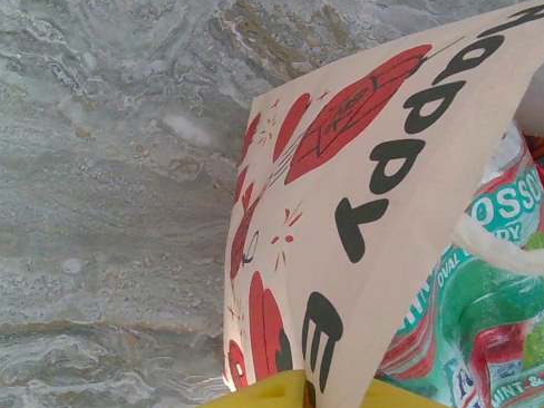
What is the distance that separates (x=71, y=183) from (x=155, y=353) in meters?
0.12

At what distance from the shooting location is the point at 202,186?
1.006 ft

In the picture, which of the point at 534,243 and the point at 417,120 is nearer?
the point at 417,120

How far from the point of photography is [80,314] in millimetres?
285

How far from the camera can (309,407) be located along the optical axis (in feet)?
0.25

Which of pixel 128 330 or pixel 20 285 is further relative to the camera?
pixel 128 330

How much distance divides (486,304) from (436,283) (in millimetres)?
23

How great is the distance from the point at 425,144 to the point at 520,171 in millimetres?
96

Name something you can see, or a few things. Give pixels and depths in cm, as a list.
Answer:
- teal snack [492, 326]: 14.0 cm
- paper bag [391, 215]: 7.2 cm

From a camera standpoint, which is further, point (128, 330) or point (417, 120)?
point (128, 330)

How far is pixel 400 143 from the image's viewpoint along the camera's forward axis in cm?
8.2

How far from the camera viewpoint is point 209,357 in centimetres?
31.2

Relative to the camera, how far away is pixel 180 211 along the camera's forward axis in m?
0.30

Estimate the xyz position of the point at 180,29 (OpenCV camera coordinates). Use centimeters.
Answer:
(-6.0, -11.4, 29.8)

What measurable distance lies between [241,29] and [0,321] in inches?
9.52

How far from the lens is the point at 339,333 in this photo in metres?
0.07

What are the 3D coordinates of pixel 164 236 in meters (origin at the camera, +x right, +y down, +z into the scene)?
(-0.072, 0.022, 0.300)

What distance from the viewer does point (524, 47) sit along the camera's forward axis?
7.1cm
